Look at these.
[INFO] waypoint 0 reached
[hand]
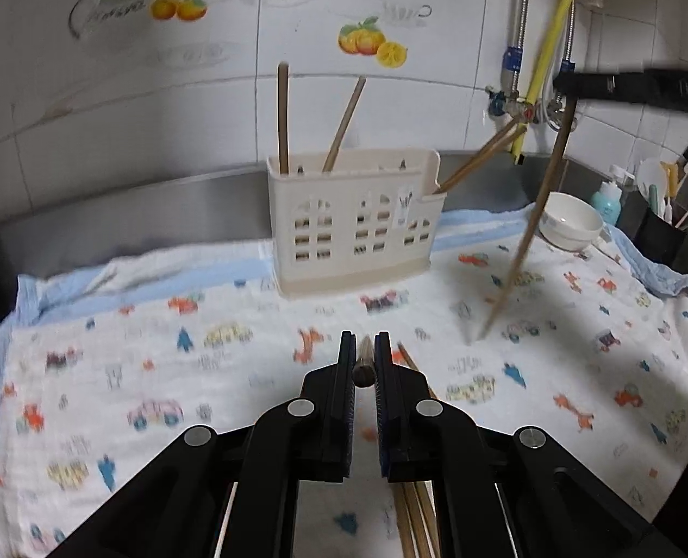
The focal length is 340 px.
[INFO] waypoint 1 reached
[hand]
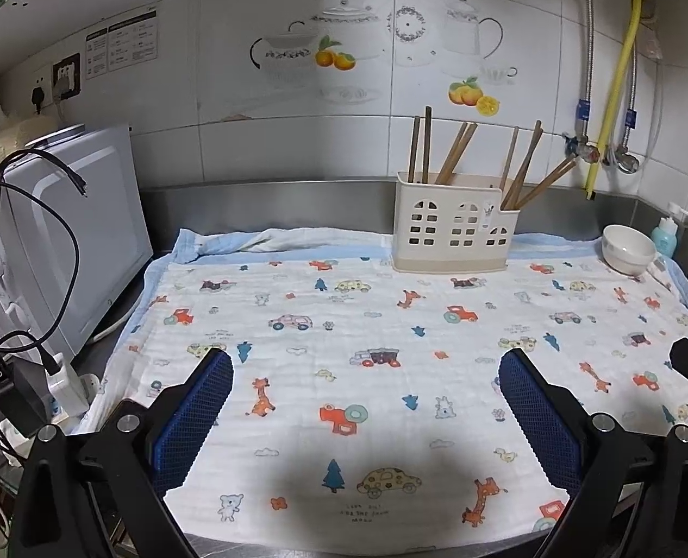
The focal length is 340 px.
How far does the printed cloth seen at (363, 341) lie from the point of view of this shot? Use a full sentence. By my estimate, the printed cloth seen at (363, 341) is 15.2 inches from the camera.
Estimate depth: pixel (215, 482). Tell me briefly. The camera sees pixel (215, 482) at a depth of 9.1 inches.
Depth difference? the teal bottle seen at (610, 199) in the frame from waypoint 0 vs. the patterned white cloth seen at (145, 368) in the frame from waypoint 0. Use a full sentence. Relative to the patterned white cloth seen at (145, 368) in the frame from waypoint 0, the teal bottle seen at (610, 199) in the frame from waypoint 0 is further back by 7.6 inches.
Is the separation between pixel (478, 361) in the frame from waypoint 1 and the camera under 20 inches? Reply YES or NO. YES
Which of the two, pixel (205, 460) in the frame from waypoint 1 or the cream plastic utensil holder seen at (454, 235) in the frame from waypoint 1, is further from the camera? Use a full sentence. Of pixel (205, 460) in the frame from waypoint 1 and the cream plastic utensil holder seen at (454, 235) in the frame from waypoint 1, the one with the larger depth is the cream plastic utensil holder seen at (454, 235) in the frame from waypoint 1.
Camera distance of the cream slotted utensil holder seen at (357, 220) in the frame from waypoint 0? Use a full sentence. The cream slotted utensil holder seen at (357, 220) in the frame from waypoint 0 lies at roughly 13.0 inches from the camera.
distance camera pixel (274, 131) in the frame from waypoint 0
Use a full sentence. Seen from the camera, pixel (274, 131) in the frame from waypoint 0 lies at a depth of 15.0 inches.
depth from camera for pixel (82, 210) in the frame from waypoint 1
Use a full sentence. The distance from the camera to pixel (82, 210) in the frame from waypoint 1 is 13.1 inches.
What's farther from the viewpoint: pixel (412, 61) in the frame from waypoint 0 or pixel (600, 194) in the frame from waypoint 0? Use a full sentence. Comparing pixel (600, 194) in the frame from waypoint 0 and pixel (412, 61) in the frame from waypoint 0, the more distant object is pixel (600, 194) in the frame from waypoint 0.
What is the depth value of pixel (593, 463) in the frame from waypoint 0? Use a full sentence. The camera's distance to pixel (593, 463) in the frame from waypoint 0 comes out to 7.9 inches.
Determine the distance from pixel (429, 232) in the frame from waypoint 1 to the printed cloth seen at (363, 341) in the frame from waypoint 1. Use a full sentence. As the crow flies, pixel (429, 232) in the frame from waypoint 1 to the printed cloth seen at (363, 341) in the frame from waypoint 1 is 7.6 inches.
